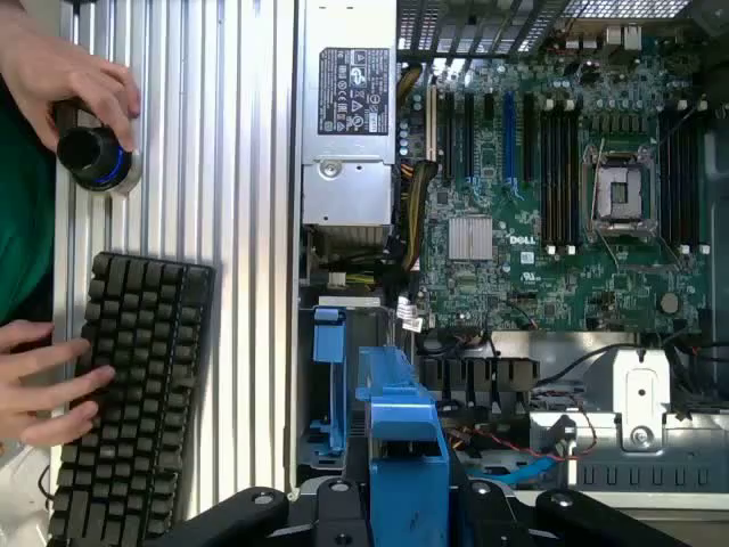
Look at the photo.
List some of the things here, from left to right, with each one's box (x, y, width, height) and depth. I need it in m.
- black keyboard: [49, 253, 164, 294], 0.436 m
- green computer motherboard: [400, 55, 311, 278], 0.454 m

